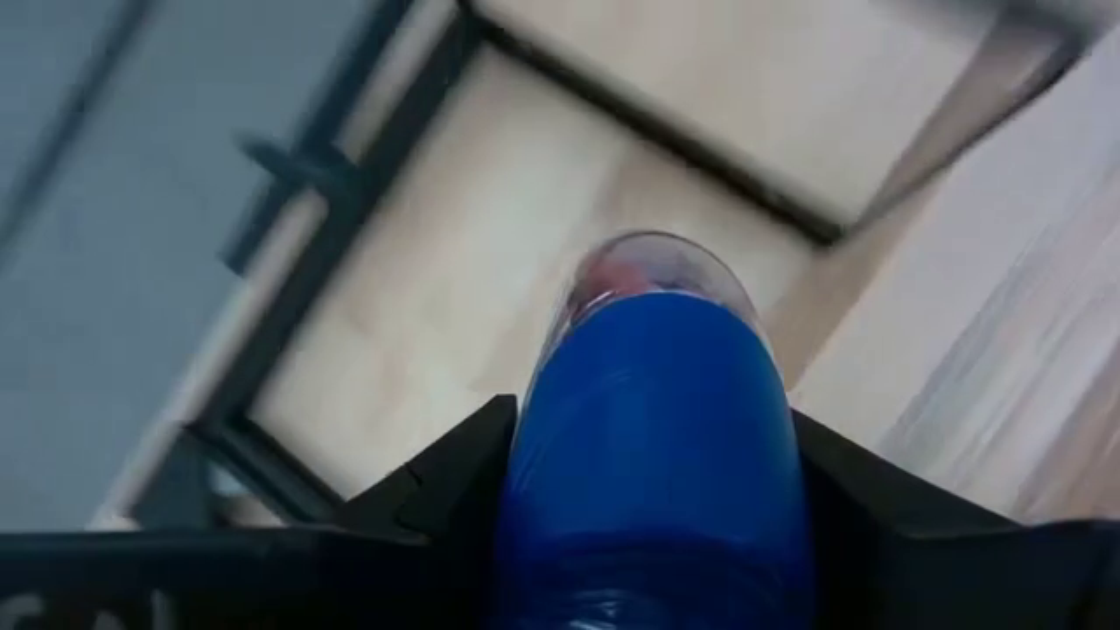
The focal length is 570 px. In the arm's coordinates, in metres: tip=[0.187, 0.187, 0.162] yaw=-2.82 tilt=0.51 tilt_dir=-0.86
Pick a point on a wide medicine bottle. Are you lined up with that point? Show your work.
Wide medicine bottle: pixel (651, 436)
Where the gripper would land: (618, 419)
Offset right in the picture ≈ 0.009 m
Offset up in the picture ≈ 0.000 m
Picture right, in the arm's axes = (cos(yaw), sin(yaw)) = (cos(-2.82), sin(-2.82)) = (-0.949, -0.316)
Picture up, in the arm's axes = (-sin(yaw), cos(yaw)) = (0.316, -0.949)
Move = offset right × picture right + offset up × picture up = 0.009 × (-0.949, -0.316) + 0.000 × (0.316, -0.949) = (-0.009, -0.003) m
Goal = tip + move = (0.187, 0.187) + (-0.009, -0.003) = (0.178, 0.184) m
Length of the move = √((-0.009)² + (-0.003)²) = 0.009 m
Lined up (within 0.02 m)? 0.009 < 0.02, so yes
